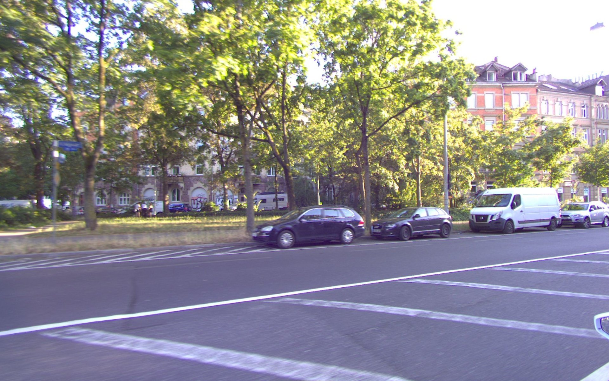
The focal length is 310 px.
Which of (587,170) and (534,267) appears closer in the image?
(534,267)

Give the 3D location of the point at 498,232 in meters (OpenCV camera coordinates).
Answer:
(9.16, 1.83, 14.93)

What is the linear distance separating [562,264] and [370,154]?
1902 cm

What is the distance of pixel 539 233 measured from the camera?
546 inches

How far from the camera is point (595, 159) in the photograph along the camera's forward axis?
2644 cm

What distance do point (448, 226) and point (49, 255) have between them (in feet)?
49.9

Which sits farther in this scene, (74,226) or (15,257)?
(74,226)

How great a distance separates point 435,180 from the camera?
28122mm

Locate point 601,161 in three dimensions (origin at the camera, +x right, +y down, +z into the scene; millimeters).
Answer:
(24875, -2513, 26348)

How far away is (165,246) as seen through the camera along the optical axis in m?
10.6

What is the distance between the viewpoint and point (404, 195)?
24.3 m

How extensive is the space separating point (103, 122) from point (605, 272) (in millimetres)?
18474

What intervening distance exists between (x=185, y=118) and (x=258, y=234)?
1219cm

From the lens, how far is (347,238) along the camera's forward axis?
39.7 ft

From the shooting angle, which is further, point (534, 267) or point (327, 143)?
point (327, 143)

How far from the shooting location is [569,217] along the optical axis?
20.0 metres

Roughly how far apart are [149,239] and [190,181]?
34.7 metres

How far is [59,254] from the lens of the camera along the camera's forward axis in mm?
8981

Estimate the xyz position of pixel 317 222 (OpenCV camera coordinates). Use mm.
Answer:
(378, 1055, 11431)

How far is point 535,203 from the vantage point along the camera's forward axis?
17.7 metres

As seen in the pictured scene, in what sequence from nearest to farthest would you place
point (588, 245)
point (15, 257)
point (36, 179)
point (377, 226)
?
point (15, 257) < point (588, 245) < point (377, 226) < point (36, 179)

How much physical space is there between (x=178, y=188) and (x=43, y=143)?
1909 centimetres

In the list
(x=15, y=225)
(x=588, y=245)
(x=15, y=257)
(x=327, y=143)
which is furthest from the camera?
(x=327, y=143)
